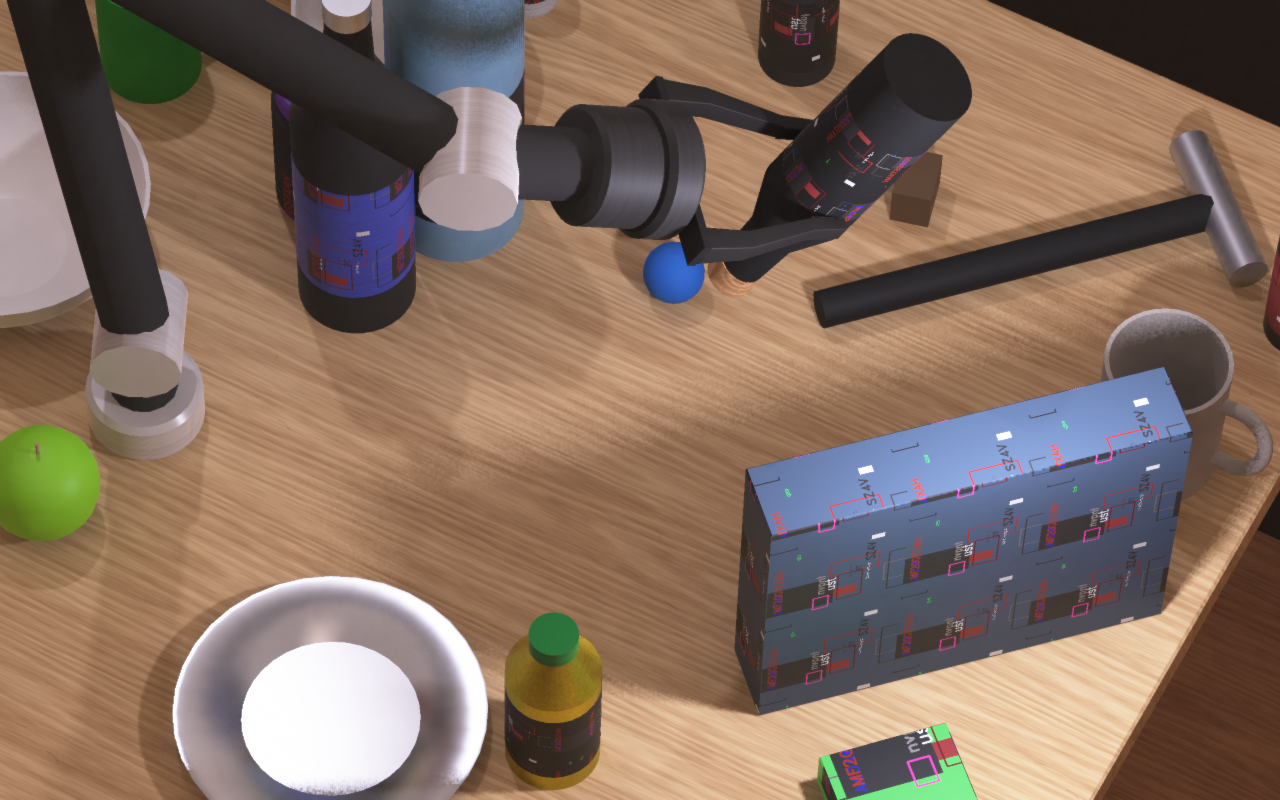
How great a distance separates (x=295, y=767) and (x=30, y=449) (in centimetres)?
26.0

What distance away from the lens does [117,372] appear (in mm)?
3549

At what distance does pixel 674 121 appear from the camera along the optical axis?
331.7cm

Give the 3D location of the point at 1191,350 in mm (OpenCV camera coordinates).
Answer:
(346, -31, 3604)

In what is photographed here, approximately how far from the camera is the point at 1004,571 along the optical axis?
11.389 feet

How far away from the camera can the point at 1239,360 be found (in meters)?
3.681

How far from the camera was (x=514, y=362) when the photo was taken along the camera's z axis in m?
3.670

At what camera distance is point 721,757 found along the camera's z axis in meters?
3.510

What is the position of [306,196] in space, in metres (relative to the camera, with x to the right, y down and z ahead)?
(-0.207, -0.127, 3.577)

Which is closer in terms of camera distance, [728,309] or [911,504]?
[911,504]

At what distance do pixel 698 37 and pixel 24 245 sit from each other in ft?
1.545

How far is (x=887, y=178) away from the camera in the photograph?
3364mm

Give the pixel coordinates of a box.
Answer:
[959, 539]

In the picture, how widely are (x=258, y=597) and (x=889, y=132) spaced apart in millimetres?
520

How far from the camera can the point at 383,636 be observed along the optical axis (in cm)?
354.4

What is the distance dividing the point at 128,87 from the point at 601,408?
0.393m

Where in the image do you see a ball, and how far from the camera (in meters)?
[672, 274], 3.667 meters

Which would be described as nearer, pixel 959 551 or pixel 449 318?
pixel 959 551
